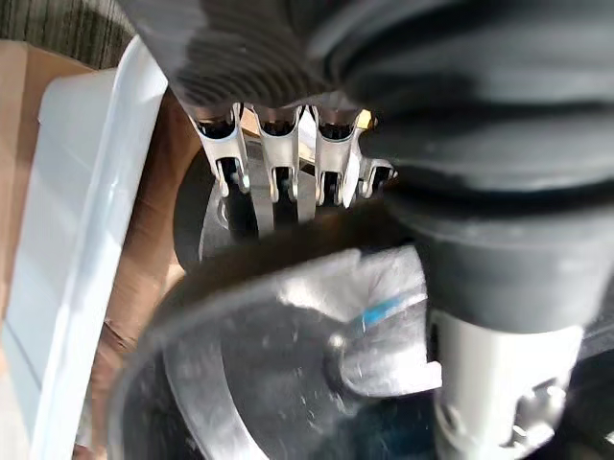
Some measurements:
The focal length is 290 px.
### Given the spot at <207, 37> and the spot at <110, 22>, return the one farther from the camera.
spot at <110, 22>

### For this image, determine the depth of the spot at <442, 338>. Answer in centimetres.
6.4

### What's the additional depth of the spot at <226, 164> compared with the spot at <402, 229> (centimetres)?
6.5

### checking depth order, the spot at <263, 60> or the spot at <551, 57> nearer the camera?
spot at <551, 57>

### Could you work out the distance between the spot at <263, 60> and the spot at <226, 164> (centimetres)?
7.2

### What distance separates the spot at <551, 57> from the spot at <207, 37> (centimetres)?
6.6

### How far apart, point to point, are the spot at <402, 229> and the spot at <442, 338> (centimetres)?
2.6

